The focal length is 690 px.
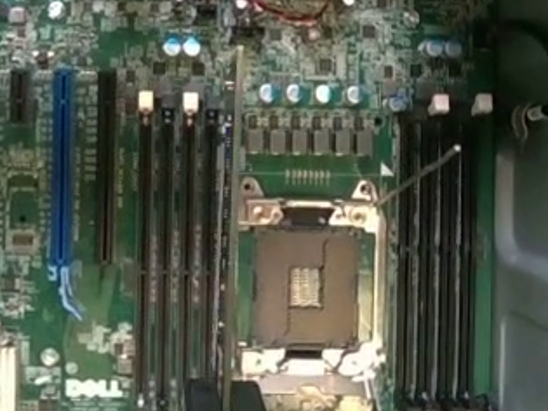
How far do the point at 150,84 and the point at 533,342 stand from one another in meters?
0.21

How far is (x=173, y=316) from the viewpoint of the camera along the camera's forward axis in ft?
1.08

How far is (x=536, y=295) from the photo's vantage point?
0.32 meters

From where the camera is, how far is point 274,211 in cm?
33.3

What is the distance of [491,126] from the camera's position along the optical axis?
13.63 inches

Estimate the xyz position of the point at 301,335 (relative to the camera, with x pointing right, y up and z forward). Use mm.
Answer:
(12, -61, 341)

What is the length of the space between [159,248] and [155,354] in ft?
0.17

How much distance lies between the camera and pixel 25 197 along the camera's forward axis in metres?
0.31

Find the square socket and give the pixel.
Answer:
(308, 282)

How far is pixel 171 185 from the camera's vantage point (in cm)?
32.3

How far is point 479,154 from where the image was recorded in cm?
34.8

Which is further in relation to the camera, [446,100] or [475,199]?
[475,199]

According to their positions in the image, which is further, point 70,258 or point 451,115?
point 451,115

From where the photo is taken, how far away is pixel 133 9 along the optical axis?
0.32 metres

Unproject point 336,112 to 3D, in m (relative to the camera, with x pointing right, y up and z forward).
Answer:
(0.029, 0.045, 0.337)

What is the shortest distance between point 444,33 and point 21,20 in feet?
0.67

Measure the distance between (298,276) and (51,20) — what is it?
0.560 feet
